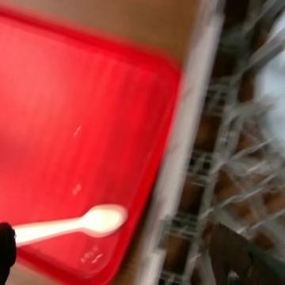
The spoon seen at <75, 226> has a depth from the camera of 325 millimetres.
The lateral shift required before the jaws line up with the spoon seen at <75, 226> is 47 millimetres left.
